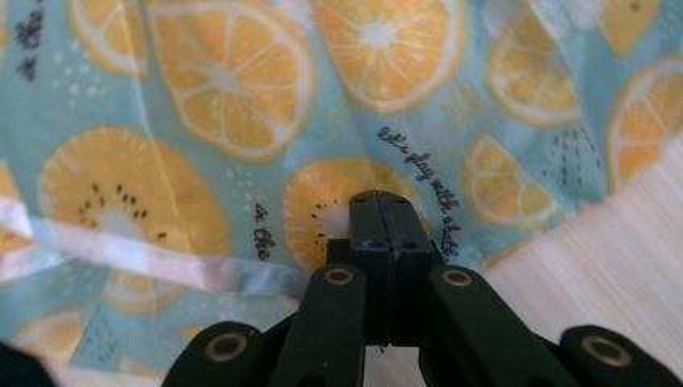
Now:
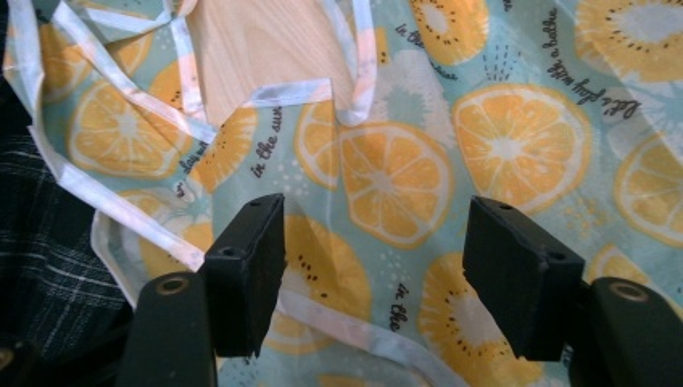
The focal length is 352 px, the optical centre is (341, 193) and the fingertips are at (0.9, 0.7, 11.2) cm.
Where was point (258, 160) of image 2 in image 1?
[24, 52]
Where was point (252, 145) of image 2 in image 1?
[9, 30]
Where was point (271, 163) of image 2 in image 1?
[43, 54]
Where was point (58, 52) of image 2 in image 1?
out of view
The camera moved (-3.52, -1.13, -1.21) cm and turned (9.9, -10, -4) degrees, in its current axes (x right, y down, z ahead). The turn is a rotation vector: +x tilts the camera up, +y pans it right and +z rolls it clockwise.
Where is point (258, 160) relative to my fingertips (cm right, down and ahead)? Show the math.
Match in image 1: (24, 52)
Lens distortion: small
Corrected for the turn = (24, 52) rotated by (-9.9, 10, 4) degrees = (140, 115)
Parallax in x = 140 - 258 = -118 px
Pixels from centre = 140 - 341 = -201 px
Depth = (focal length * move right - pixels from centre * move ahead) / parallax = (352 * (-3.52) - (-201) * (-1.21)) / (-118) = (-1239.04 - 243.21) / (-118) = -1482.25 / (-118) = 12.6 cm
Right of the camera = (x - centre x) * depth / focal length = (258 - 341) * 12.6 / 352 = -3.0 cm
Down from the camera = (y - centre y) * depth / focal length = (160 - 193) * 12.6 / 352 = -1.2 cm
Offset = (right, down, depth) - fingertips = (-3.0, -1.2, 12.6) - (0.9, 0.7, 11.2) = (-3.9, -1.9, 1.4) cm
Would closing now pinch that exact spot? no
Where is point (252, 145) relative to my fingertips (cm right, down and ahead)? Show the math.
Match in image 1: (9, 30)
Lens distortion: small
Corrected for the turn = (9, 30) rotated by (-9.9, 10, 4) degrees = (132, 98)
Parallax in x = 132 - 252 = -120 px
Pixels from centre = 132 - 341 = -209 px
Depth = (focal length * move right - pixels from centre * move ahead) / parallax = (352 * (-3.52) - (-209) * (-1.21)) / (-120) = (-1239.04 - 252.89) / (-120) = -1491.93 / (-120) = 12.4 cm
Right of the camera = (x - centre x) * depth / focal length = (252 - 341) * 12.4 / 352 = -3.1 cm
Down from the camera = (y - centre y) * depth / focal length = (145 - 193) * 12.4 / 352 = -1.7 cm
Offset = (right, down, depth) - fingertips = (-3.1, -1.7, 12.4) - (0.9, 0.7, 11.2) = (-4.0, -2.4, 1.2) cm
Would closing now pinch that exact spot? no
